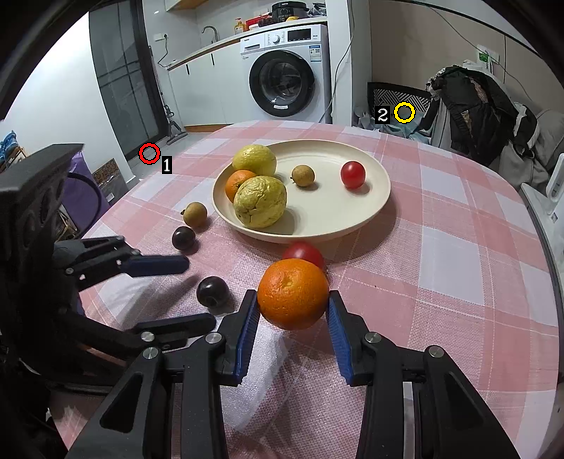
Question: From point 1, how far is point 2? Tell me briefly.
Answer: Around 289.5 centimeters, point to point.

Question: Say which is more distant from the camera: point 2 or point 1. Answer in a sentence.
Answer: The farther one is point 1.

